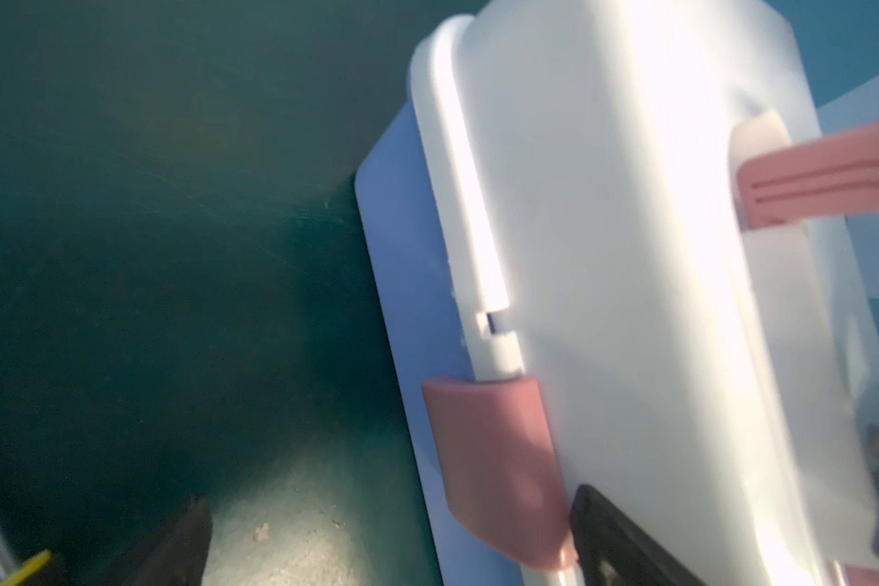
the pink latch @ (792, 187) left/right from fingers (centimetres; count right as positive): +10.4
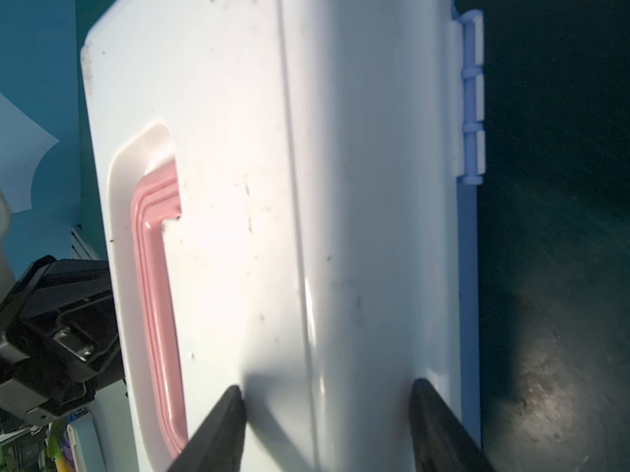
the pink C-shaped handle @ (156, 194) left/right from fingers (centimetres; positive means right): -5.6
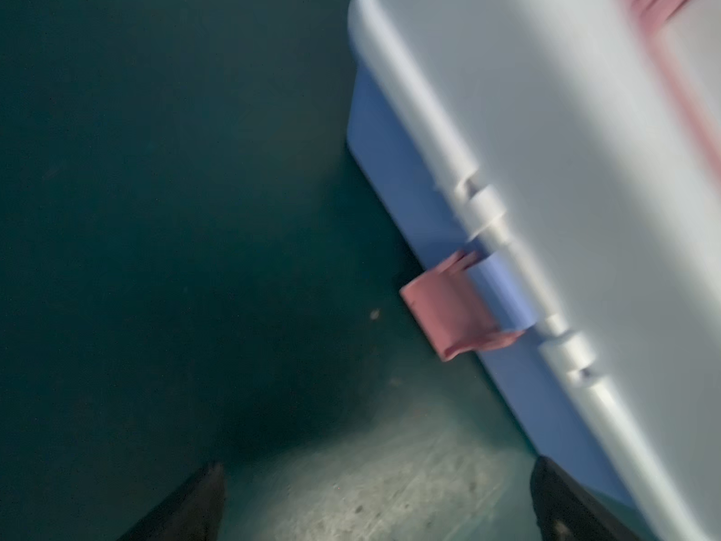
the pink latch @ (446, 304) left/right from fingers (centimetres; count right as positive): +4.0
